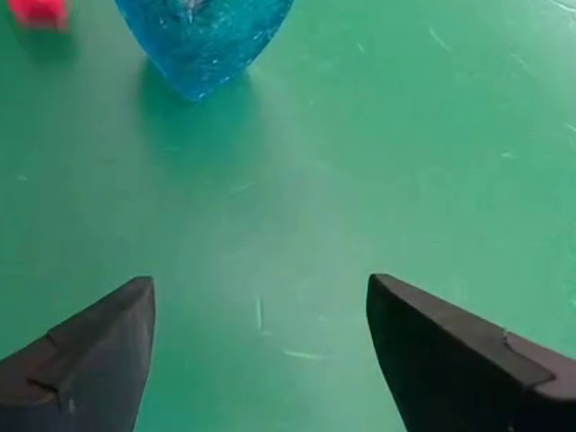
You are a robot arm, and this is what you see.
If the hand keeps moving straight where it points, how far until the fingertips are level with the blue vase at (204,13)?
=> ~0.09 m
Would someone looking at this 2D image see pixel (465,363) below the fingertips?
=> yes
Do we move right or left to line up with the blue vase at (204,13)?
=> left
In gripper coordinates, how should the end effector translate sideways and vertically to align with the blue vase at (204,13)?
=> left 0.02 m, then up 0.07 m
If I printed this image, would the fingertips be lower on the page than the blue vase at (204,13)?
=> yes
